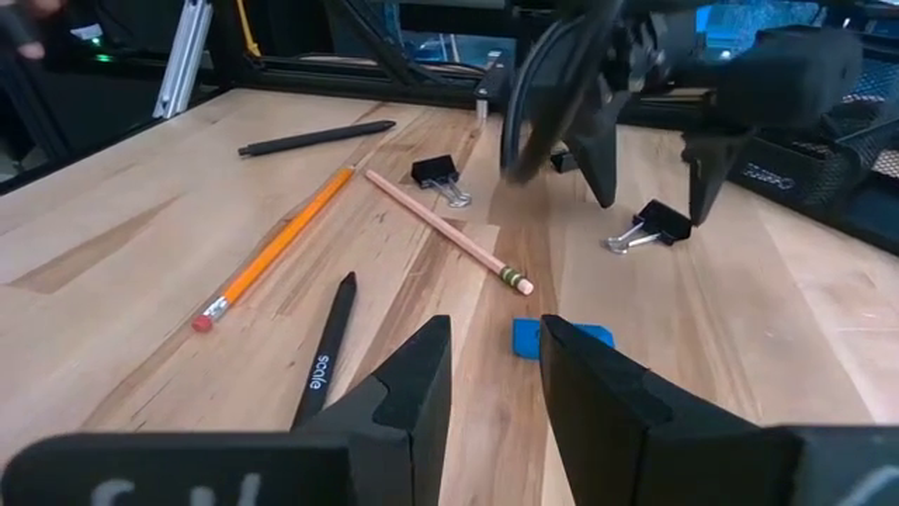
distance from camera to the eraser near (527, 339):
21.6 cm
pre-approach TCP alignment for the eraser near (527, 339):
Right 2.2 cm and down 5.9 cm
